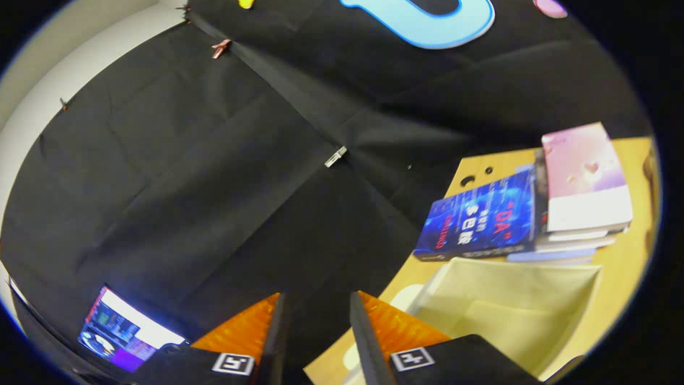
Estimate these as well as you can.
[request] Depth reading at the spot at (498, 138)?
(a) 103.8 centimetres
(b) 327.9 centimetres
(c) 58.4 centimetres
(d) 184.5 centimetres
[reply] (c)
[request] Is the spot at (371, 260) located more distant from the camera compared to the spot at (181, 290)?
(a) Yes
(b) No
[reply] (a)
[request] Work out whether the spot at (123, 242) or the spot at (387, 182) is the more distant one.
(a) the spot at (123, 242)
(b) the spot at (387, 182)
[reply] (b)
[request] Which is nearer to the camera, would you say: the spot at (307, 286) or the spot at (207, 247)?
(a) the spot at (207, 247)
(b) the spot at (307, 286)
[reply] (a)
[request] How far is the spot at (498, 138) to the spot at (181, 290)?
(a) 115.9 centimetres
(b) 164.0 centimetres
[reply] (a)
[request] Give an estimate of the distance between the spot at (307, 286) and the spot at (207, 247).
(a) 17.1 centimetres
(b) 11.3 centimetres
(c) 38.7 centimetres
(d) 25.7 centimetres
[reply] (c)
